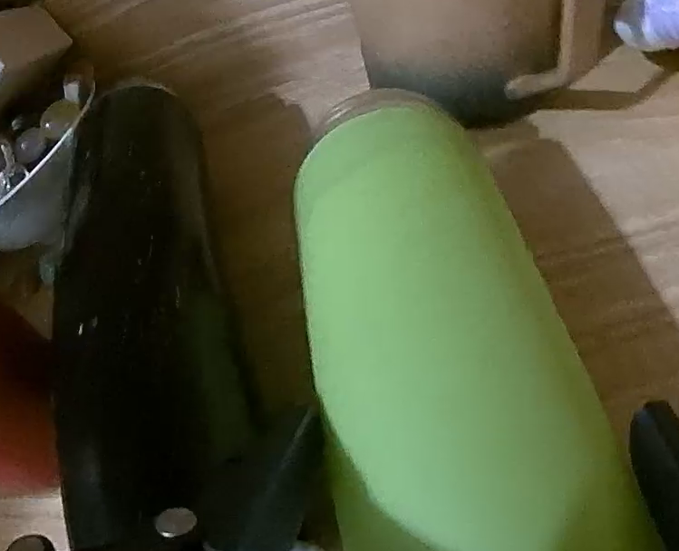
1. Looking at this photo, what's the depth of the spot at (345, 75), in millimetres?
282 mm.
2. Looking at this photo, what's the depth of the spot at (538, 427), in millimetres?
91 mm.
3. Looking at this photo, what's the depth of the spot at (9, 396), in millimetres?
158 mm.
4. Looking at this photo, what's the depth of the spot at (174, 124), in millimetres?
215 mm.
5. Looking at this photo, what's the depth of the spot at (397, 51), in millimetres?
209 mm.
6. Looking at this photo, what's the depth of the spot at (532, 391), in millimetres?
96 mm.
